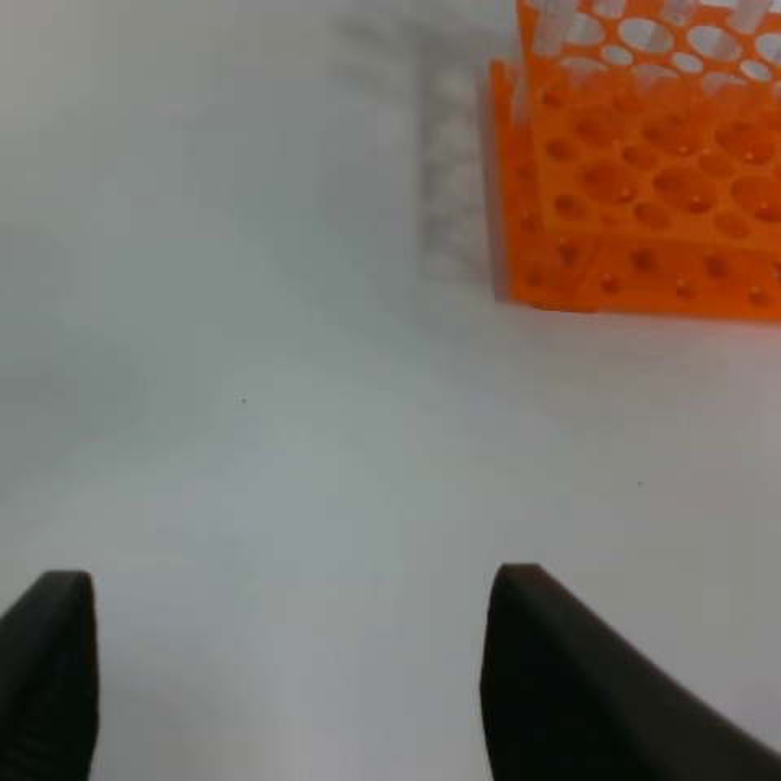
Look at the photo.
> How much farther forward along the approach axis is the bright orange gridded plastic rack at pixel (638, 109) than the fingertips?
38.9 centimetres.
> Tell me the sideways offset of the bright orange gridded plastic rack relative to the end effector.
Right 17.6 centimetres.
